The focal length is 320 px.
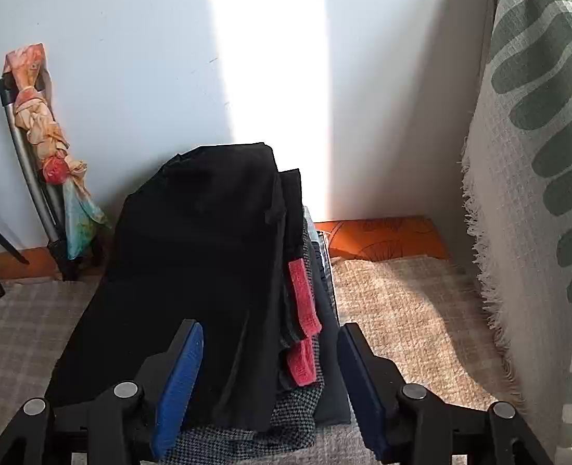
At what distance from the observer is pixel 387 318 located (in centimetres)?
31.9

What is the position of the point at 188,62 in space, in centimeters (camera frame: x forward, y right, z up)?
(30.8, -10.5, 18.9)

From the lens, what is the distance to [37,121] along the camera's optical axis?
0.261 m

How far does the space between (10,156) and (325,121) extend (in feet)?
1.520

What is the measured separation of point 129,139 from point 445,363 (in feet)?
1.448

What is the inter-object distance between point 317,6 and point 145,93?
215mm

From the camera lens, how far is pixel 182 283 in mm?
239

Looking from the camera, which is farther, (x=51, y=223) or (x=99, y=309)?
(x=51, y=223)

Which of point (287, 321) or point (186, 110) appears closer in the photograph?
point (287, 321)

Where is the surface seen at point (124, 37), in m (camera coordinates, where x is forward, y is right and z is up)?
(0.277, -0.176, 0.221)

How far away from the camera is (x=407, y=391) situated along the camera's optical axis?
0.074 m

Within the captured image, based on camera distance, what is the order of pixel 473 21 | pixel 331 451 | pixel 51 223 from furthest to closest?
pixel 51 223 → pixel 473 21 → pixel 331 451

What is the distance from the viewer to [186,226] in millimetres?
283

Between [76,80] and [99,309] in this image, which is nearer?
[99,309]

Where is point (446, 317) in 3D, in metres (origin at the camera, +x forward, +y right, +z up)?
(0.311, 0.177, -0.090)

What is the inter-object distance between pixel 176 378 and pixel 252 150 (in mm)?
244

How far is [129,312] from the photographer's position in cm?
22.8

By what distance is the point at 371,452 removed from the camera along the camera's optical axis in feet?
0.701

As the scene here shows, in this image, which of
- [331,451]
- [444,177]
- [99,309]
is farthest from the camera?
[444,177]

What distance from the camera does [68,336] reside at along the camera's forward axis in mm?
314

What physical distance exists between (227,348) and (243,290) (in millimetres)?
47

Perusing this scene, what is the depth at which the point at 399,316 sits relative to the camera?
0.319 m

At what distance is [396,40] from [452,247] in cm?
28.7
